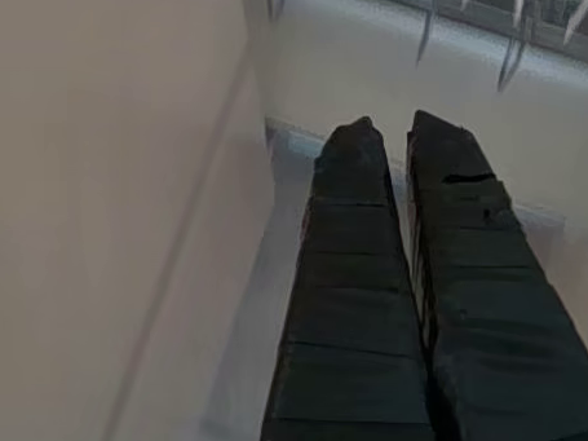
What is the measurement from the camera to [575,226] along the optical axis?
0.731 meters

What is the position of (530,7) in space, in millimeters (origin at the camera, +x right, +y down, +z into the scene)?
(176, -159, 615)

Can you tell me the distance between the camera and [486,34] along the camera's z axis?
2.323 ft

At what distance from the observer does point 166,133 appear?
1.310 ft

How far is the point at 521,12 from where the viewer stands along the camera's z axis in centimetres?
62.9

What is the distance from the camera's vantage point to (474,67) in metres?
0.741

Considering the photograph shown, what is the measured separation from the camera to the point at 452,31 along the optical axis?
71.6 centimetres

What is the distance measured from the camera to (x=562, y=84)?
736 mm

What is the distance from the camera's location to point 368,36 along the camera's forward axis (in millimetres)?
749

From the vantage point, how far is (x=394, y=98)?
0.745 metres
